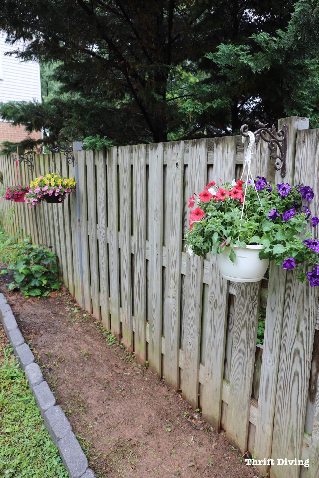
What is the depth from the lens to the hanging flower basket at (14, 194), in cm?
469.9
